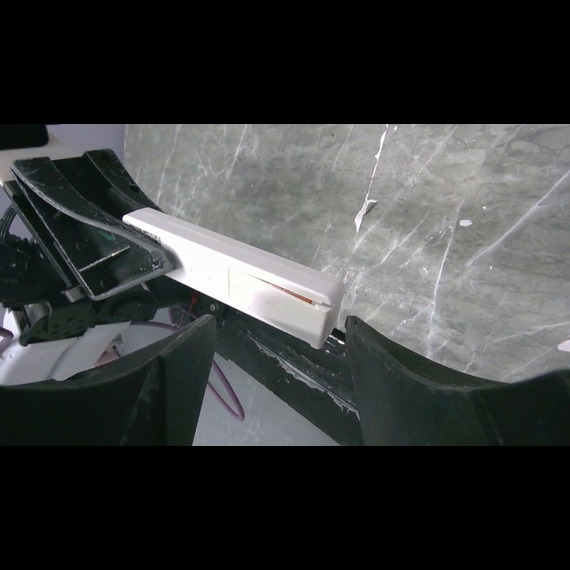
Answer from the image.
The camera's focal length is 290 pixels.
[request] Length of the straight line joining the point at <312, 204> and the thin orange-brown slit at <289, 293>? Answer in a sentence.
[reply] From the point at <312, 204> to the thin orange-brown slit at <289, 293> it is 17.9cm.
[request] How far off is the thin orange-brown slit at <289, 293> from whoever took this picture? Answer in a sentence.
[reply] The distance from the camera to the thin orange-brown slit at <289, 293> is 14.8cm.
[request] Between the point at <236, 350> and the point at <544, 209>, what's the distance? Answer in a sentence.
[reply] A straight line from the point at <236, 350> to the point at <544, 209> would be 35.9cm long.
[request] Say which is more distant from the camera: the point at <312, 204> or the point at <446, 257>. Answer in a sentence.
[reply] Of the point at <312, 204> and the point at <446, 257>, the one with the larger depth is the point at <312, 204>.
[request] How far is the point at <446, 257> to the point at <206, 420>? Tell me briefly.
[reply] Straight-line distance, the point at <446, 257> to the point at <206, 420>: 45.9cm.
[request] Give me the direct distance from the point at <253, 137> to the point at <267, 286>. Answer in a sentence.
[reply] The distance of the point at <253, 137> from the point at <267, 286> is about 25.6cm.
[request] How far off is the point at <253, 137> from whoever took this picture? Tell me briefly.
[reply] From the lens, the point at <253, 137> is about 33.9cm away.
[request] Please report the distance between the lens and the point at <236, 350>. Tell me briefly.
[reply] The point at <236, 350> sits 41.2cm from the camera.
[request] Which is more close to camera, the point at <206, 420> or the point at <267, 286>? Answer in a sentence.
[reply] Of the two, the point at <206, 420> and the point at <267, 286>, the one nearest the camera is the point at <267, 286>.
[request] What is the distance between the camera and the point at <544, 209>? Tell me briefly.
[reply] The point at <544, 209> is at a depth of 19.0cm.
